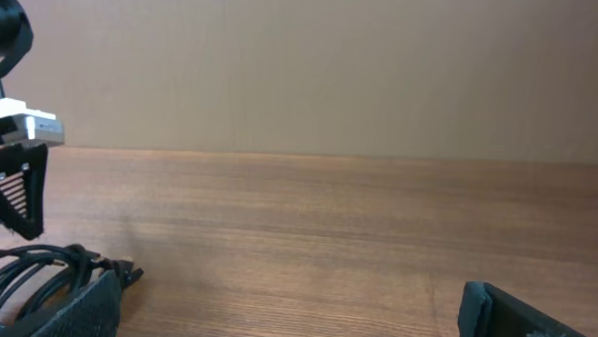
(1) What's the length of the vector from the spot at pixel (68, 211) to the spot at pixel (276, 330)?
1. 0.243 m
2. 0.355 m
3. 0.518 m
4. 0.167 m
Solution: 2
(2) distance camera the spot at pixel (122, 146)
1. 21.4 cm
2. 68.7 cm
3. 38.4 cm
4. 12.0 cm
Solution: 2
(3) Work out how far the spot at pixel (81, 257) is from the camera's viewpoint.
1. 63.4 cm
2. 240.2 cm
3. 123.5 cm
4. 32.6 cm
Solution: 4
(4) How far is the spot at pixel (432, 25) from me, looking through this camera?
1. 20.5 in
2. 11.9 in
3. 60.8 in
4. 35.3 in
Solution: 1
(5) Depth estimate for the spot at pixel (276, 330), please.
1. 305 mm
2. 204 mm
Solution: 1
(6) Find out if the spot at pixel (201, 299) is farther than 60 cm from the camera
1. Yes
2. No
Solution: 2
